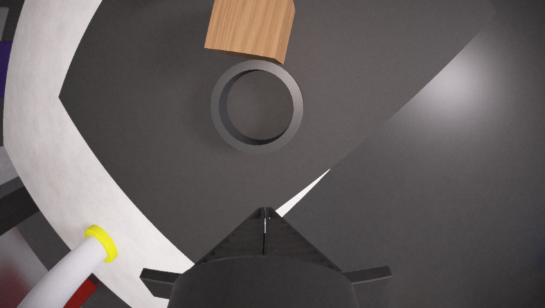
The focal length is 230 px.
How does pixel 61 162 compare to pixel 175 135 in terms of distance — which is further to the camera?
pixel 61 162

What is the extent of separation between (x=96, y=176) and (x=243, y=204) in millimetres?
282

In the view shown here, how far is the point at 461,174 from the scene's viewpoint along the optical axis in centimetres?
79.5

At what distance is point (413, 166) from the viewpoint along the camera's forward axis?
829 millimetres

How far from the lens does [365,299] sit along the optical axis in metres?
1.089

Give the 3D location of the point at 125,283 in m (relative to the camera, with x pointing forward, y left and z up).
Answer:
(0.422, 0.361, -0.318)

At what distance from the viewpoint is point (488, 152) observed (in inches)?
29.05

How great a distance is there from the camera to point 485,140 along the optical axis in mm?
728

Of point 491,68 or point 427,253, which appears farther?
point 427,253

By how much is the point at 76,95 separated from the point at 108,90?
0.314ft

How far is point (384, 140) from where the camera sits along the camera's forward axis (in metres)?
0.822

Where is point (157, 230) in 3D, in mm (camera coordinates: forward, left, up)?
(332, 190, -126)

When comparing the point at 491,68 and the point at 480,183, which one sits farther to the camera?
the point at 480,183

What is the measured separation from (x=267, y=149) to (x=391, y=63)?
6.32 inches

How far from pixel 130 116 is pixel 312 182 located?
0.845 ft

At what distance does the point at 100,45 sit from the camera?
0.250 meters

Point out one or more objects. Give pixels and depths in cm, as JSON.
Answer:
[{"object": "cube", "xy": [251, 28], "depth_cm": 16.4}]

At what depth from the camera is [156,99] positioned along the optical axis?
10.26 inches
